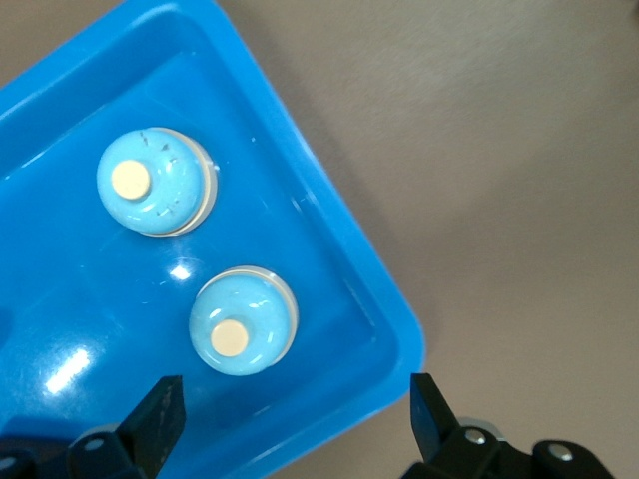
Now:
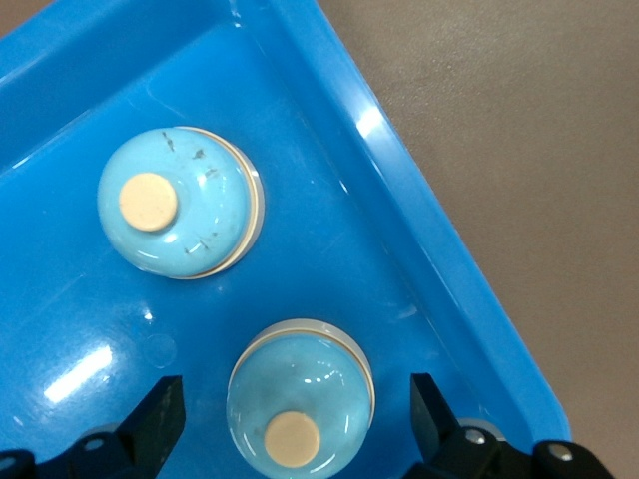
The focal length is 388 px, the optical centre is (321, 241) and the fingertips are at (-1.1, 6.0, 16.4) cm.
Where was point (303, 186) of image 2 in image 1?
[244, 169]
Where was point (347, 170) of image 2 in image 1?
[274, 158]
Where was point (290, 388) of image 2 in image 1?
[230, 306]
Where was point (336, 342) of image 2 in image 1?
[268, 280]
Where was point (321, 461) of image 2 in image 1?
[252, 357]
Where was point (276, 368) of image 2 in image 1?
[222, 294]
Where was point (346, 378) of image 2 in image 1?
[272, 303]
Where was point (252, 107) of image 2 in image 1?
[208, 112]
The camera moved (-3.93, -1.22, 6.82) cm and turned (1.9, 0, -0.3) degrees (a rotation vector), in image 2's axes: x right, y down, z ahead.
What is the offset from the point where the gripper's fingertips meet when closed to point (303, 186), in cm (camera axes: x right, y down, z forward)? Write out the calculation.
Match in image 1: (244, 169)
Lens distortion: small
Corrected for the turn = (244, 169) rotated by (-1.9, 0, 0.3) degrees = (245, 182)
Disparity in x = 245 − 303 = -58 px
Pixels from centre = 245 − 321 = -76 px
Depth = (focal length × move right − pixels from centre × move ahead) / disparity = (388 × (-3.93) − (-76) × 6.82) / (-58) = (-1524.84 − (-518.32)) / (-58) = -1006.52 / (-58) = 17.4 cm
Right of the camera = (x − centre x) × depth / focal length = (303 − 321) × 17.4 / 388 = -0.8 cm
Down from the camera = (y − centre y) × depth / focal length = (186 − 241) × 17.4 / 388 = -2.5 cm
From the fingertips = (right, down, depth) − fingertips = (-0.8, -2.5, 17.4) − (-1.1, 6.0, 16.4) = (0.3, -8.5, 1.0) cm
Would the fingertips close on that exact spot? no
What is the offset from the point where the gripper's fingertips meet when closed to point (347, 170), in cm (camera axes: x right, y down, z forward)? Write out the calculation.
Match in image 1: (274, 158)
Lens distortion: small
Corrected for the turn = (274, 158) rotated by (-1.9, 0, 0.3) degrees = (275, 171)
Disparity in x = 275 − 347 = -72 px
Pixels from centre = 275 − 321 = -46 px
Depth = (focal length × move right − pixels from centre × move ahead) / disparity = (388 × (-3.93) − (-46) × 6.82) / (-72) = (-1524.84 − (-313.72)) / (-72) = -1211.12 / (-72) = 16.8 cm
Right of the camera = (x − centre x) × depth / focal length = (347 − 321) × 16.8 / 388 = 1.1 cm
Down from the camera = (y − centre y) × depth / focal length = (170 − 241) × 16.8 / 388 = -3.1 cm
From the fingertips = (right, down, depth) − fingertips = (1.1, -3.1, 16.8) − (-1.1, 6.0, 16.4) = (2.2, -9.1, 0.4) cm
Would the fingertips close on that exact spot? no
